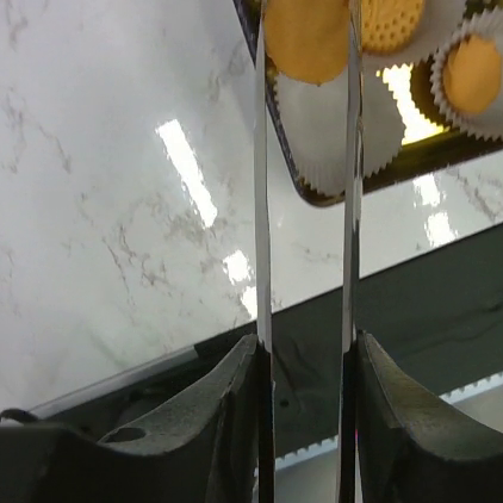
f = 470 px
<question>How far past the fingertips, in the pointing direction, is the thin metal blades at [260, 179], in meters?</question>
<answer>0.145 meters</answer>
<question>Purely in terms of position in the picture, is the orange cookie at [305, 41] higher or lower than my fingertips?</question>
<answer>higher</answer>
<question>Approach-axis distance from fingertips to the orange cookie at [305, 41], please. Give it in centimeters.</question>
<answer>12.8 centimeters</answer>
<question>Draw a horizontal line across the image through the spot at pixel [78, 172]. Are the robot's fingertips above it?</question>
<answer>no</answer>
